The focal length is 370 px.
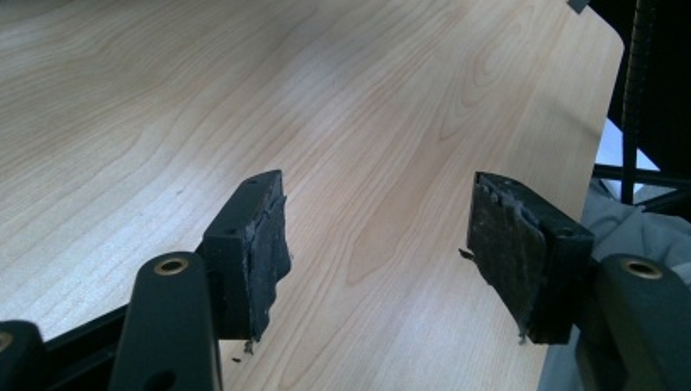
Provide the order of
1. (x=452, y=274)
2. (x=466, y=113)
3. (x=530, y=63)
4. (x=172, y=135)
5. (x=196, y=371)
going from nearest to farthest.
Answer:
(x=196, y=371) < (x=172, y=135) < (x=452, y=274) < (x=466, y=113) < (x=530, y=63)

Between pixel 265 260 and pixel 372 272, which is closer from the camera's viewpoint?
pixel 265 260

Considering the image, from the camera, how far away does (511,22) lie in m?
0.37

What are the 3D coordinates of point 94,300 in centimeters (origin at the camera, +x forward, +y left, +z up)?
(14.8, 10.3, -4.3)

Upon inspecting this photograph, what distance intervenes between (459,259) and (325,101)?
5.12 inches

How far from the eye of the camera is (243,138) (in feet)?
0.67

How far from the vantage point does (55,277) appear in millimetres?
146

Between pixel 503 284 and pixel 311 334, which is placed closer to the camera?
pixel 503 284

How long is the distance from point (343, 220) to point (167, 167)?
0.10m

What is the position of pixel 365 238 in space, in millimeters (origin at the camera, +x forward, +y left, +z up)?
(208, -11, -24)

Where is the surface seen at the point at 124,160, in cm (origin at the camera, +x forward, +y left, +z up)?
(17.4, 10.6, 1.7)

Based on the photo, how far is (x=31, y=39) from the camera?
0.588 feet

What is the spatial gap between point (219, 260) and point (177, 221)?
4.48 inches

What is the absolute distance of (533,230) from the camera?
7.7 cm

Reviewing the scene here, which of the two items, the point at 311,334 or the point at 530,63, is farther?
the point at 530,63

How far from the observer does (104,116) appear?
0.18 meters

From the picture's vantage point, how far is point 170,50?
207 mm

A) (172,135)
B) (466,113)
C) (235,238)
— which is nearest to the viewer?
(235,238)

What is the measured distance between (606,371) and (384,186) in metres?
0.17

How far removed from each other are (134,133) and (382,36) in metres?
0.19

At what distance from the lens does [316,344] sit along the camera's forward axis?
17.6 centimetres

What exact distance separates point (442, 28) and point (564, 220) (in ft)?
0.94

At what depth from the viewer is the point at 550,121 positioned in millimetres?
326
